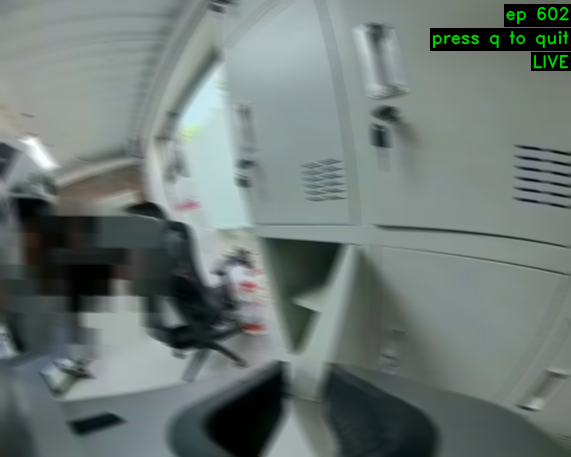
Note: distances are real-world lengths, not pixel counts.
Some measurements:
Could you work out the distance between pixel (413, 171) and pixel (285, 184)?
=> 22.1 cm
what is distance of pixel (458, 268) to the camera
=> 17.9 cm
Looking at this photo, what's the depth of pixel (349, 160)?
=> 26.4 cm
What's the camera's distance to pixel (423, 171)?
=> 19.4 cm
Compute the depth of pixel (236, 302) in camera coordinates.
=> 128.1 cm
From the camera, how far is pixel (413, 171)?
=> 20.3 cm
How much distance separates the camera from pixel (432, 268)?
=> 20.4 cm
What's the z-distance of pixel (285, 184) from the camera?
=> 36.6 cm
